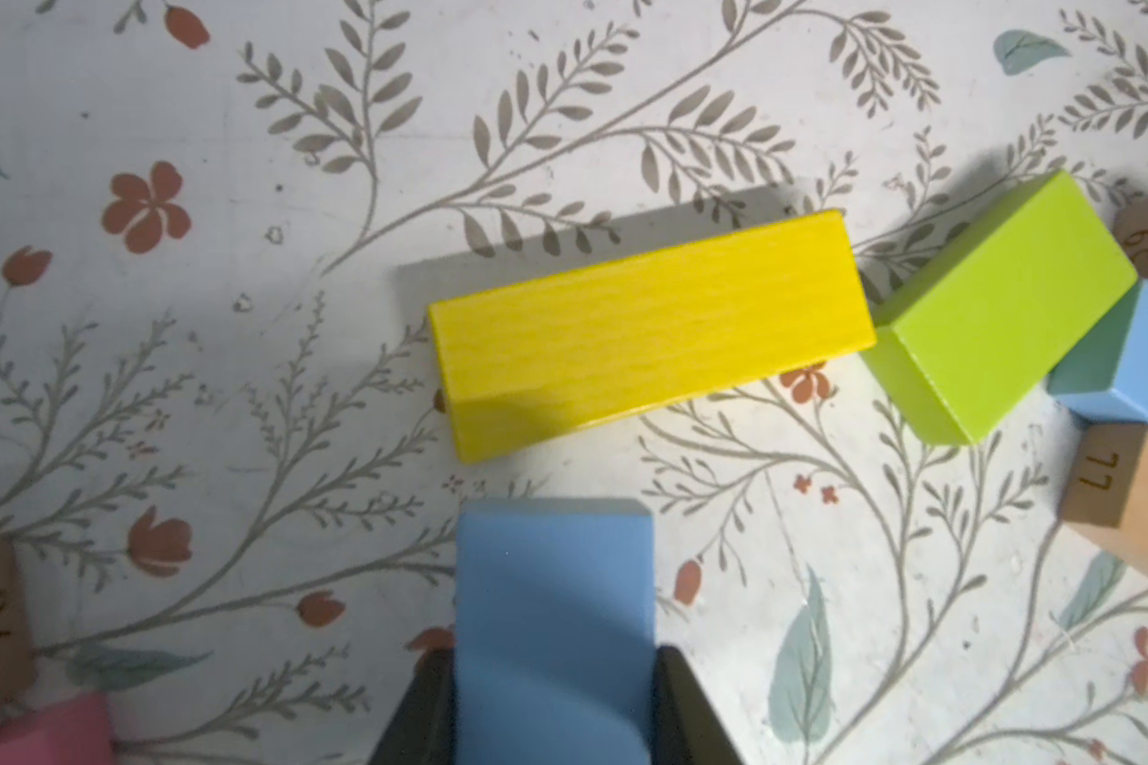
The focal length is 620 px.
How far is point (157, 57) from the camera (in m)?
0.126
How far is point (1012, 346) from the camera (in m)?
0.134
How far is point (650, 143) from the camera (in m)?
0.141
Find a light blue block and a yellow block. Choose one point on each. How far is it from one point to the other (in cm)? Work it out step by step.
Light blue block: at (553, 592), depth ≈ 8.8 cm
Yellow block: at (578, 349), depth ≈ 11.8 cm
Gap across the image ≈ 3.2 cm
Depth gap = 11.8 - 8.8 = 3.0 cm
Straight-line distance = √(gap across the image² + depth gap²) = √(3.2² + 3.0²) = 4.4 cm
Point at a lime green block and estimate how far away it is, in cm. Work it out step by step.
Position in the image: (984, 319)
Opposite edges: (897, 406), (1097, 216)
Span in pixels = √((1097 - 897)² + (406 - 216)²) = 276 px
True span ≈ 6.3 cm
Distance = focal length · true span / span in pixels = 620 · 6.3 / 276 = 14.2 cm
